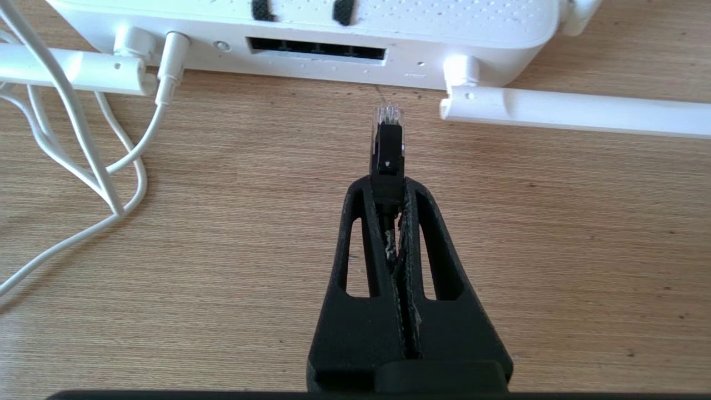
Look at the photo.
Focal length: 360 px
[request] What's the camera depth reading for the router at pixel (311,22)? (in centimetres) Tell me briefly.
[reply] 14.6 cm, roughly.
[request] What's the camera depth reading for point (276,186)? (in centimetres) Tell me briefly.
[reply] 16.9 cm, roughly.
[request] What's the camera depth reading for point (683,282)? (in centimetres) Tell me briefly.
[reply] 16.6 cm, roughly.
